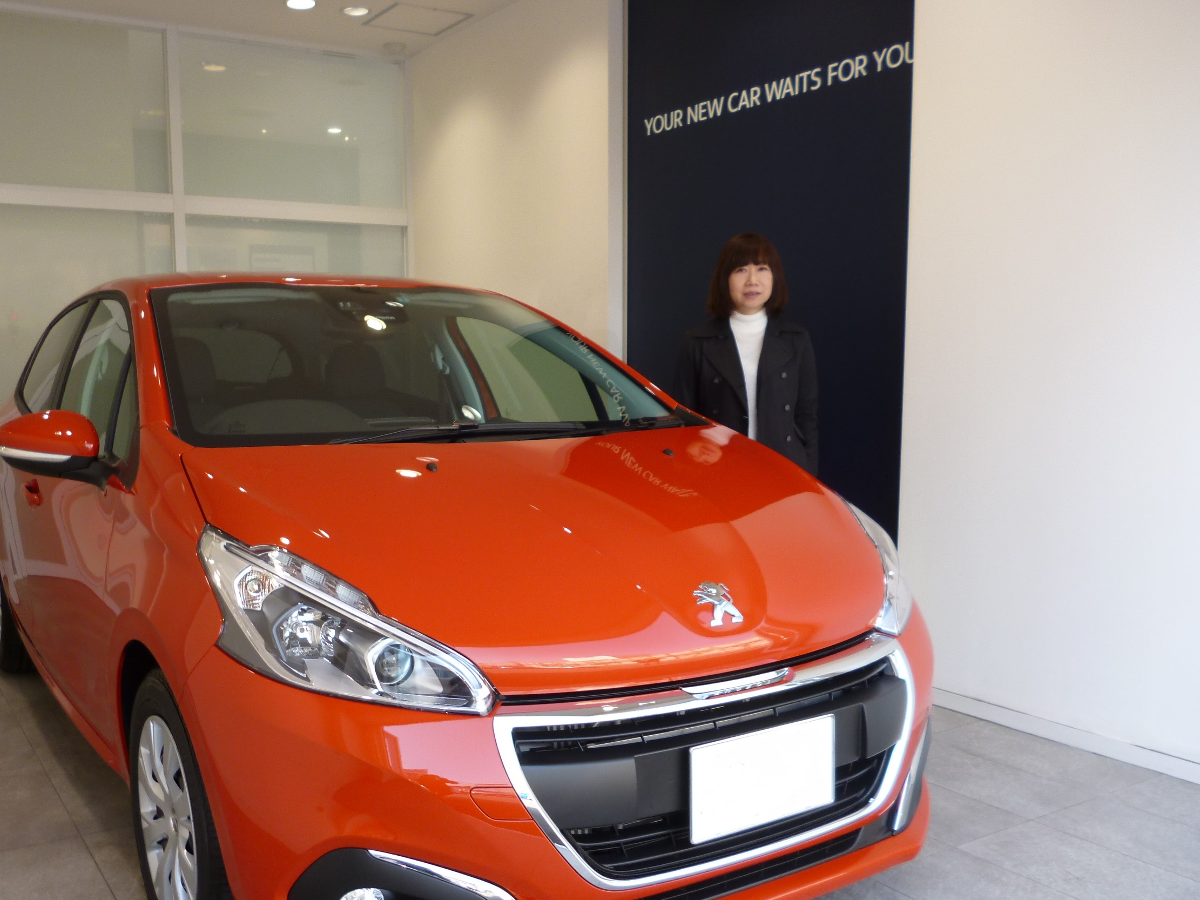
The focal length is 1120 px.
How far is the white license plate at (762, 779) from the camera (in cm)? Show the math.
Edges: (689, 797), (835, 760)
Real size ≈ 25.7 cm
Size in pixels = sqrt((835 - 689)^2 + (797 - 760)^2) = 151 px
Distance from the camera = focal length * real size / size in pixels = 1120 * 25.7 / 151 = 190.6 cm
